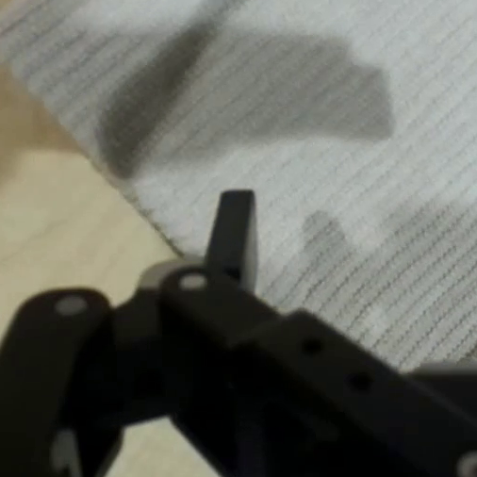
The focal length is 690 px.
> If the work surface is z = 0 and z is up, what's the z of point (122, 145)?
~1.7 centimeters
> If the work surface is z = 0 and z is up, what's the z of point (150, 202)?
~1.6 centimeters
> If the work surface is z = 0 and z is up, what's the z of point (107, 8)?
~1.7 centimeters
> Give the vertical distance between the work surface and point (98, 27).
~1.6 centimeters
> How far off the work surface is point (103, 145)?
~1.8 centimeters
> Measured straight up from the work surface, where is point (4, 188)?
~0.0 centimeters
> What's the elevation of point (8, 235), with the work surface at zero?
~0.0 centimeters
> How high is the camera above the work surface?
~22.3 centimeters
